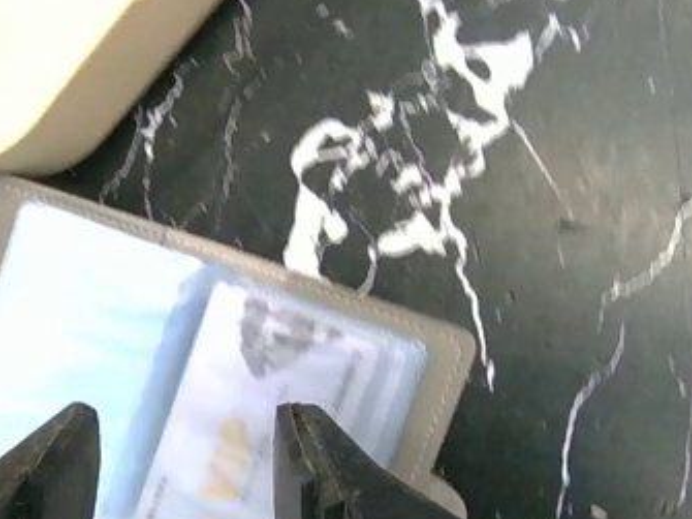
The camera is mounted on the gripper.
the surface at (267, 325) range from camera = 24 cm.
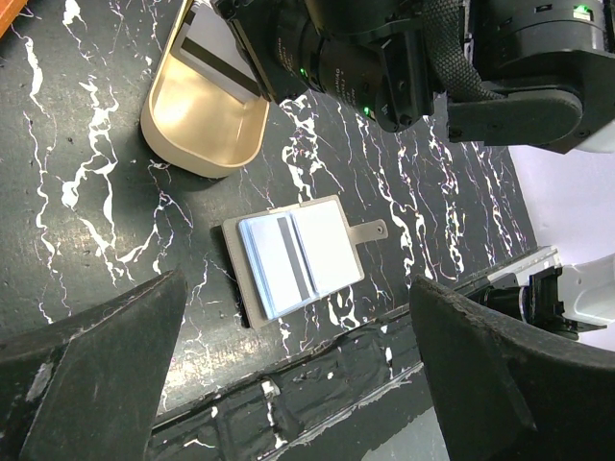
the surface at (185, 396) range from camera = 31 cm.
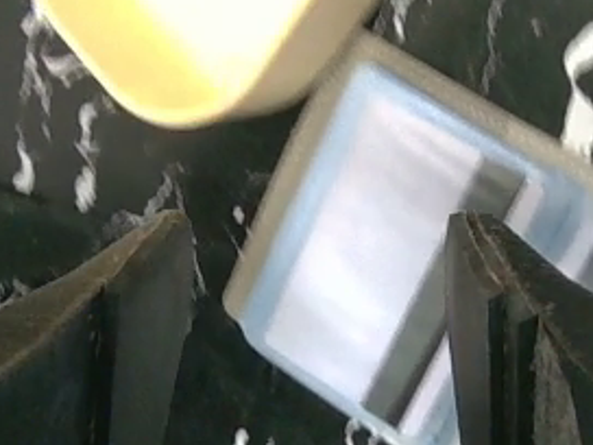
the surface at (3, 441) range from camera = 7 cm.
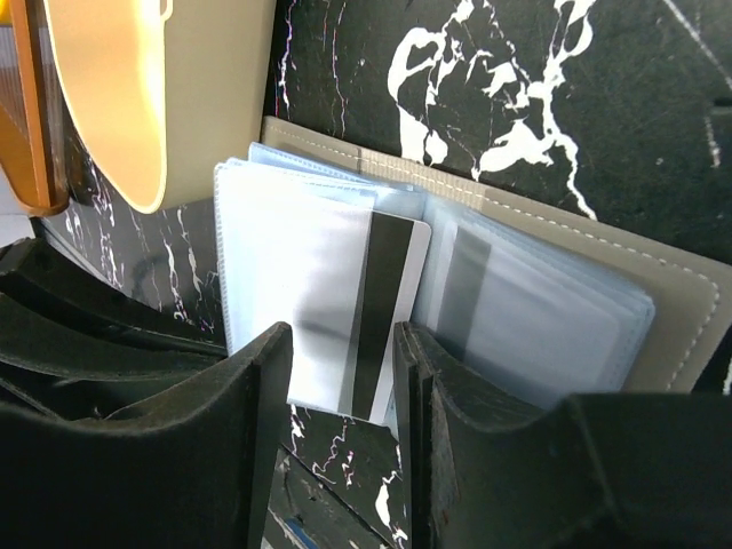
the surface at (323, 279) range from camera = 15 cm.
